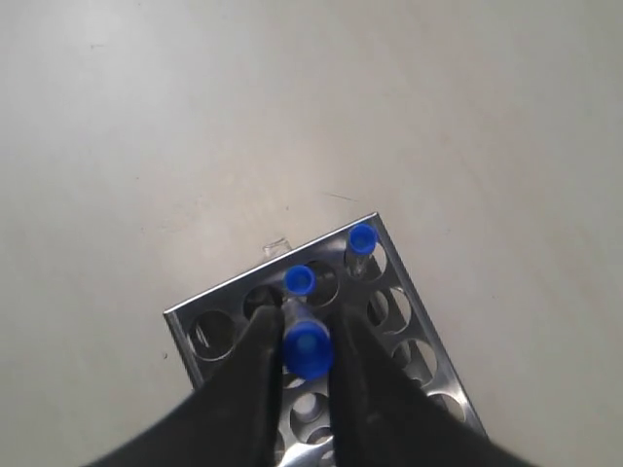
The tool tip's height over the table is 185 mm.
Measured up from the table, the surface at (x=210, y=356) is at 87 mm.
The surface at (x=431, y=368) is 84 mm above the table.
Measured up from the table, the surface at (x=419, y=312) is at 87 mm.
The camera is 308 mm above the table.
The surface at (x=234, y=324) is 87 mm above the table.
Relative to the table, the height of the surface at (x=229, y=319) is 85 mm.
